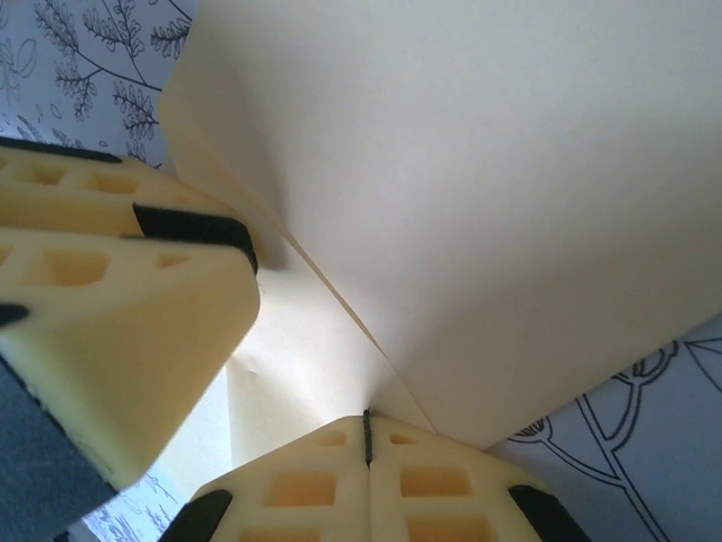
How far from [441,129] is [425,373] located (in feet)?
0.139

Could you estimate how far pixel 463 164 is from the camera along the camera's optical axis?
64mm

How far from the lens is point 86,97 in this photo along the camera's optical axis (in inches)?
4.93

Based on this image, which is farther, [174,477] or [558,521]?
[174,477]

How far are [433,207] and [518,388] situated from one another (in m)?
0.032

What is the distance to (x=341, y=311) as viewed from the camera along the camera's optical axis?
0.089m

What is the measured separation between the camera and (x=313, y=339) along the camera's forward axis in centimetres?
9.6

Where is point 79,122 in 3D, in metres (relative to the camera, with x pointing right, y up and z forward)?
(-0.087, 0.045, 0.133)

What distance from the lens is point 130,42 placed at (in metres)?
0.105

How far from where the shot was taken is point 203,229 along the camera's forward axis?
90mm

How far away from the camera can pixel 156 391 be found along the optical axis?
69 mm

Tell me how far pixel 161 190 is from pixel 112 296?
39mm

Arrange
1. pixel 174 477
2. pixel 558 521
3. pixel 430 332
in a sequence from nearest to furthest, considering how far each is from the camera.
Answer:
pixel 558 521
pixel 430 332
pixel 174 477

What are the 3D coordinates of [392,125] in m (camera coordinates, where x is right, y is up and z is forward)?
(0.004, 0.023, 0.069)

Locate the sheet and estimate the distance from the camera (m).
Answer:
[486, 168], 0.063 m

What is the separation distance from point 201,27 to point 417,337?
0.075 m

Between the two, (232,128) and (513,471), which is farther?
(232,128)

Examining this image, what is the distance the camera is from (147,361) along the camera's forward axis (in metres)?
0.066
